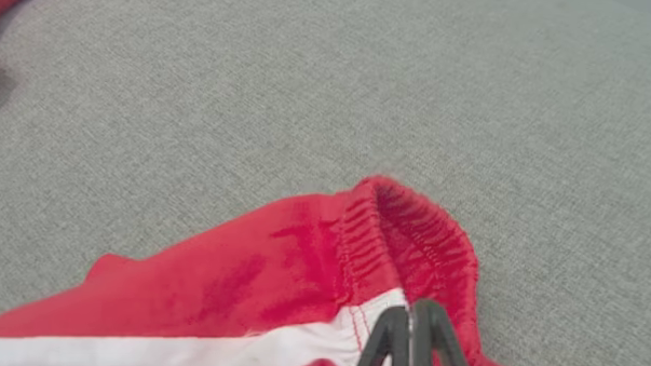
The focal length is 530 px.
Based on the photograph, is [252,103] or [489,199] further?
[252,103]

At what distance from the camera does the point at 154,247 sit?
0.189 m

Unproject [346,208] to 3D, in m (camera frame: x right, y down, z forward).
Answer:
(0.006, 0.007, 0.146)

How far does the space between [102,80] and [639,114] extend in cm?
23.7

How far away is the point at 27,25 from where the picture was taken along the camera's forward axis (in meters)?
0.328

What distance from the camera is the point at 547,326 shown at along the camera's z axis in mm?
145

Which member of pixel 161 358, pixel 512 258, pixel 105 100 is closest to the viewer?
pixel 161 358

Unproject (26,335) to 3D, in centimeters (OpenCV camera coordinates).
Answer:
(-7.1, 3.7, 13.3)

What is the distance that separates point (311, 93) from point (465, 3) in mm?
85

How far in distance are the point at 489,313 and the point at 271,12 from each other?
0.626ft

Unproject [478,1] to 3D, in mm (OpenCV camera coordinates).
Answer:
(70, -82, 250)

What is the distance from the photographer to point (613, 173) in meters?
0.176

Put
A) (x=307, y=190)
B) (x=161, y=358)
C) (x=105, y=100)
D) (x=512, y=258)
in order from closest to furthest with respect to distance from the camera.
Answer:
(x=161, y=358)
(x=512, y=258)
(x=307, y=190)
(x=105, y=100)

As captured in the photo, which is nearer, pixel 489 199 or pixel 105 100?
pixel 489 199

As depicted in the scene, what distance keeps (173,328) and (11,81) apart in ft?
0.703

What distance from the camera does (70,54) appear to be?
298 mm

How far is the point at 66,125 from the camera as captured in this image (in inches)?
10.19

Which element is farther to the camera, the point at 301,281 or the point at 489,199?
the point at 489,199

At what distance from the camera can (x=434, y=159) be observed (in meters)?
0.195

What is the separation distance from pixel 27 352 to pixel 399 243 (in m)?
0.094

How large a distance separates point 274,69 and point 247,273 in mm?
127

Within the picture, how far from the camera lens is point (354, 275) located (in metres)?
0.137

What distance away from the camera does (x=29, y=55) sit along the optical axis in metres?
0.306
